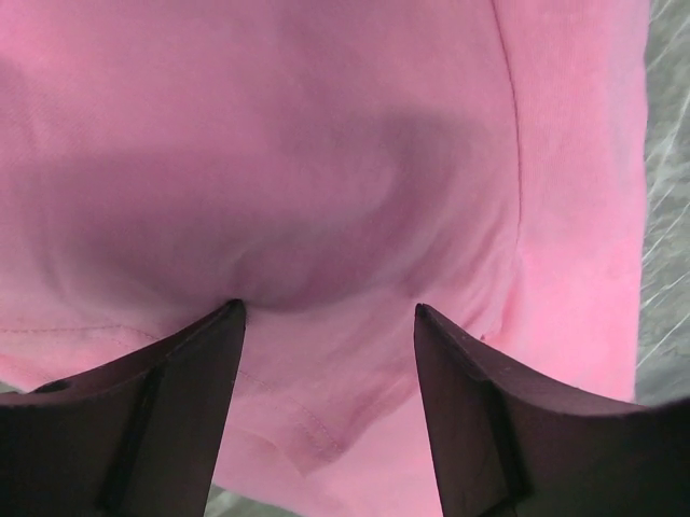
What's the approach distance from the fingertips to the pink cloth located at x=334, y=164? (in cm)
Close to 2.5 centimeters.

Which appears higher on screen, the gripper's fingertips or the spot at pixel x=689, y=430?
The gripper's fingertips are higher in the picture.

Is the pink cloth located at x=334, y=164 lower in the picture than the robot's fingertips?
No.

